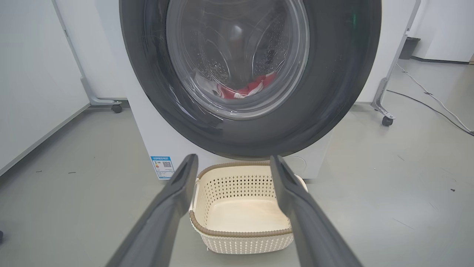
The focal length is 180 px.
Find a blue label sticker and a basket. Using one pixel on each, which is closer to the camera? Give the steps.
Blue label sticker: at (162, 161), depth ≈ 57.5 cm
Basket: at (239, 221), depth ≈ 50.8 cm
Depths: 50.8 < 57.5
Closer to the camera: basket
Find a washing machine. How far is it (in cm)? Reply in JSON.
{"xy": [244, 71], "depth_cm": 47.2}
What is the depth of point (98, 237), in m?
0.482
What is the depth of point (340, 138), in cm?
85.9
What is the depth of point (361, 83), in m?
0.267
